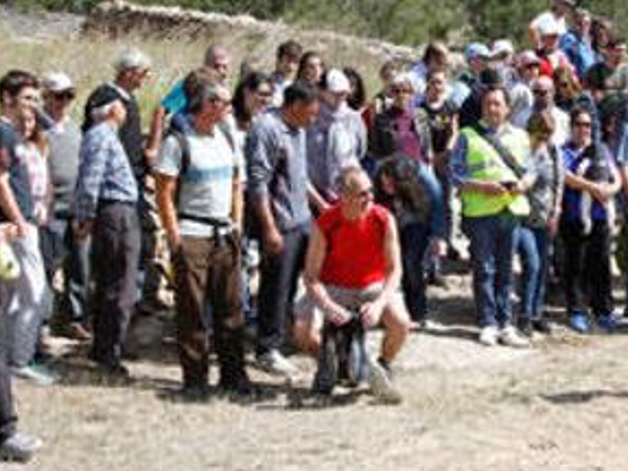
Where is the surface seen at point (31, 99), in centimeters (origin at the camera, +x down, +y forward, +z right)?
(-84, 1028, -174)

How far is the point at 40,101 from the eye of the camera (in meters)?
10.6

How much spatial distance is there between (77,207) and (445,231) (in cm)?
415

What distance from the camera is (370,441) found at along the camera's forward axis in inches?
377

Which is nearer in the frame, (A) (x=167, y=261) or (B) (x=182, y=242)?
(B) (x=182, y=242)

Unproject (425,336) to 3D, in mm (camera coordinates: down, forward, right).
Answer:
(767, 12193, 850)

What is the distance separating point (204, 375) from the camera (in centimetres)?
1052

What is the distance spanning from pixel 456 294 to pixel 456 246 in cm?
94

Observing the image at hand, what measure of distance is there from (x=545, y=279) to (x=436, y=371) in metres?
1.87

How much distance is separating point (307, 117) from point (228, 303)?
4.66ft

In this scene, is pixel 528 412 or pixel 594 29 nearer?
pixel 528 412

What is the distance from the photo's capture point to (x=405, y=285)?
1216cm

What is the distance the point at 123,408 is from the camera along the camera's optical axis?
10138 millimetres

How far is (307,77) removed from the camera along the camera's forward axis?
1157 cm

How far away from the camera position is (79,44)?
2018 centimetres

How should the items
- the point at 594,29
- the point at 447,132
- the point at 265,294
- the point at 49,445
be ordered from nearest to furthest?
1. the point at 49,445
2. the point at 265,294
3. the point at 447,132
4. the point at 594,29

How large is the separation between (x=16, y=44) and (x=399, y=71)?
6997 millimetres

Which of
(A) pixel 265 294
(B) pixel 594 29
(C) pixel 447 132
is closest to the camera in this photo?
(A) pixel 265 294

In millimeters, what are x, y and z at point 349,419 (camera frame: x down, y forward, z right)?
(1157, 10105, 222)

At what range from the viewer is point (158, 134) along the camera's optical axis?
1067 centimetres

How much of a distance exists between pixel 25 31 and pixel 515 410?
46.0 ft

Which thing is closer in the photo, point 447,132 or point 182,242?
point 182,242

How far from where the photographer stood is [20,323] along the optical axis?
1045cm
